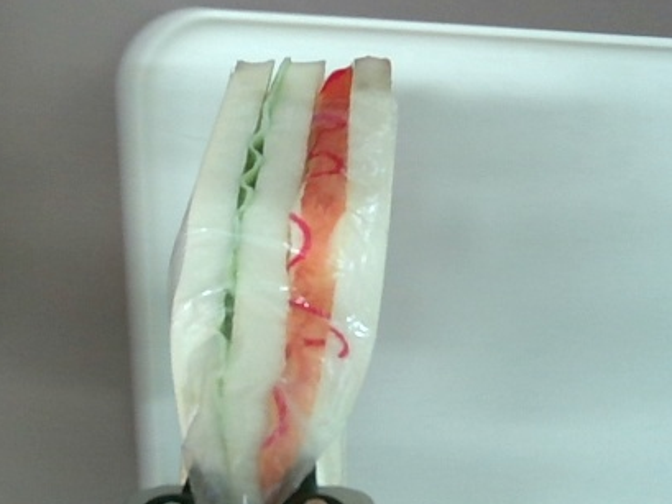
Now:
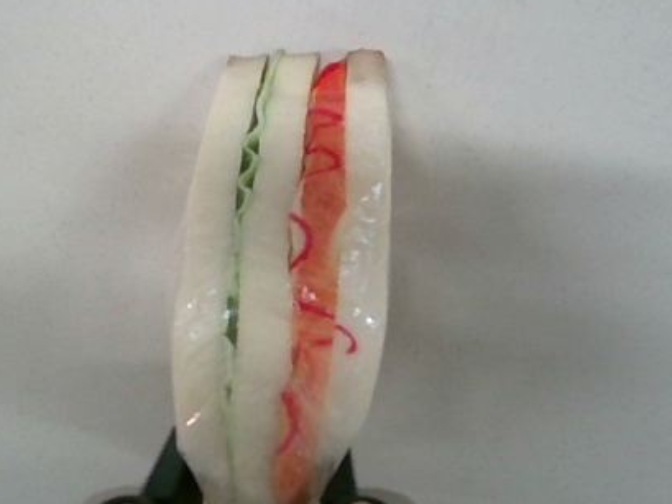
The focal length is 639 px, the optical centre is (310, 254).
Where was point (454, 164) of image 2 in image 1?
[654, 211]
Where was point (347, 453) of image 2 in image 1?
on the gripper
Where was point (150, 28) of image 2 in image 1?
[443, 146]
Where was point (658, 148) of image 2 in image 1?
out of view
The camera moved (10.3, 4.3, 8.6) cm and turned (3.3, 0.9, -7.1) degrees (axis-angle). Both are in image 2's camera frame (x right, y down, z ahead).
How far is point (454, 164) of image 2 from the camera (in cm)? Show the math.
Same point in image 1: (654, 211)
Lens distortion: small
Corrected for the turn = (654, 211) rotated by (-3.3, -0.9, 7.1) degrees = (641, 290)
Shift in x = 641 - 454 = 187 px
Pixels from centre = 641 - 310 = 331 px
Depth = (focal length × move right - pixels from centre × move ahead) / shift = (639 × 10.3 - 331 × 8.6) / 187 = (6581.7 - 2846.6) / 187 = 3735.1 / 187 = 20.0 cm
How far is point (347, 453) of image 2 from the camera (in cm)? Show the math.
Same point in image 1: it moves with the camera, so can't triangulate
Depth ≈ 13.9 cm
